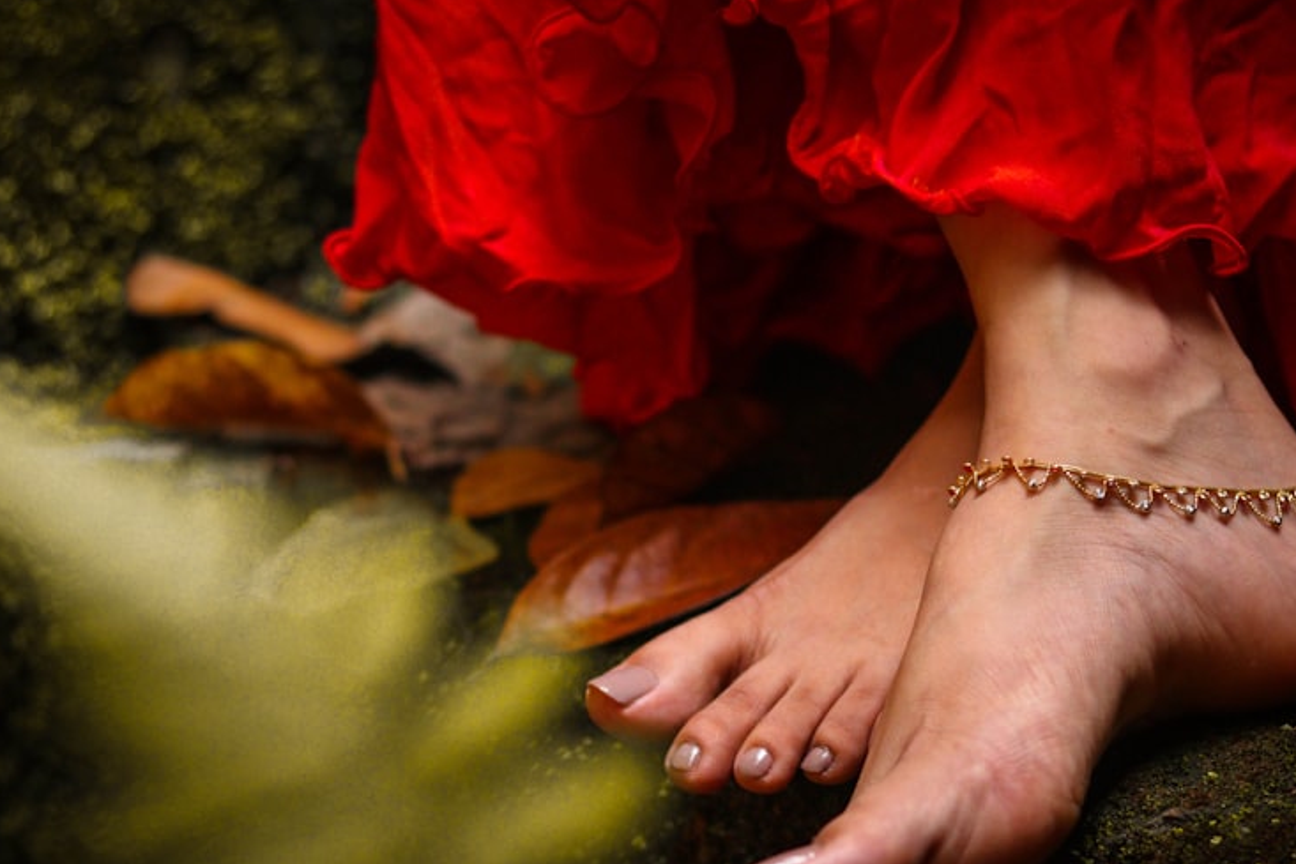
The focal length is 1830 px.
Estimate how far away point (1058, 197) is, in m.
0.504
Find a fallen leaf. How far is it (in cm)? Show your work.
Pixel: (656, 571)
Edges: (504, 628), (837, 504)
Apparent size = √((837 - 504)² + (628 - 504)²) = 355 px
Real size ≈ 11.9 cm
Distance from the camera = focal length × real size / apparent size = 1830 × 11.9 / 355 = 61.3 cm
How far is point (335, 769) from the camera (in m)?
0.611
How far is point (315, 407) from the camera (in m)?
0.774
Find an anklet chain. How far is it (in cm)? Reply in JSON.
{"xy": [1155, 492], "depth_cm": 51.0}
